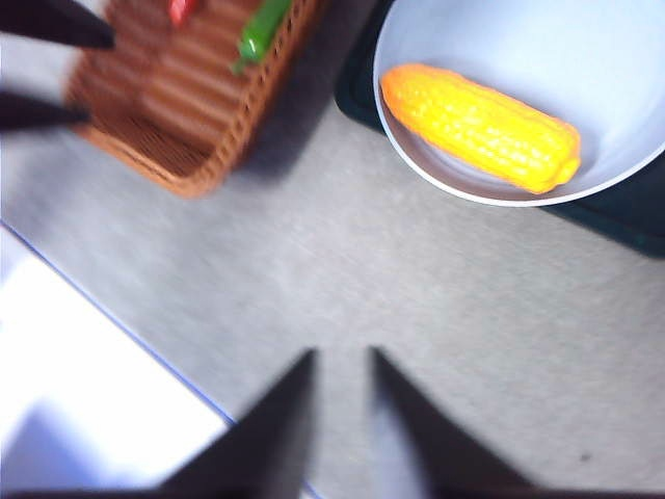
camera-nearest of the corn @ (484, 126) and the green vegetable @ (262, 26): The corn
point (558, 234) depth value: 0.31 m
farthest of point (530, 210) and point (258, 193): Point (258, 193)
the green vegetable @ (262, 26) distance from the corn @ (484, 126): 0.19 m
